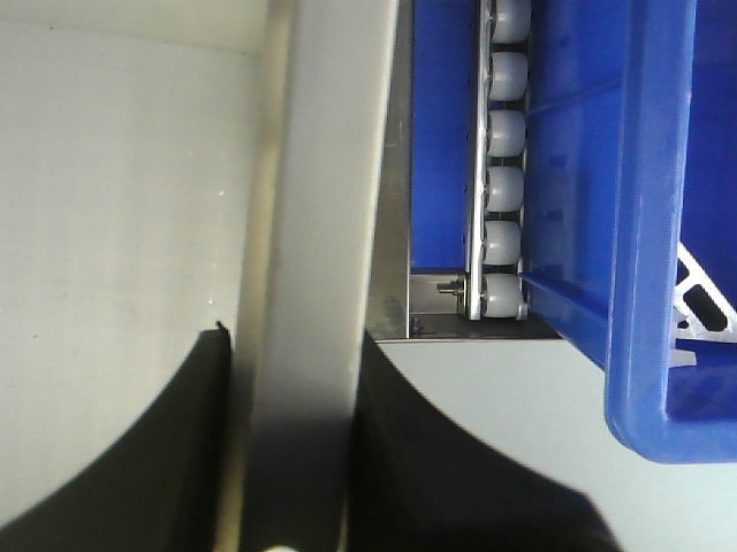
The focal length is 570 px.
From the viewpoint of this photo, the spot at 549,46 is 33.4 cm away.
Measured in 3D, the distance from the spot at 293,67 to the spot at 334,334 is 4.1 cm.
The camera is separated from the spot at 268,69 by 8.6 cm.
The estimated depth of the spot at 293,67 from the camera is 8.4 cm.
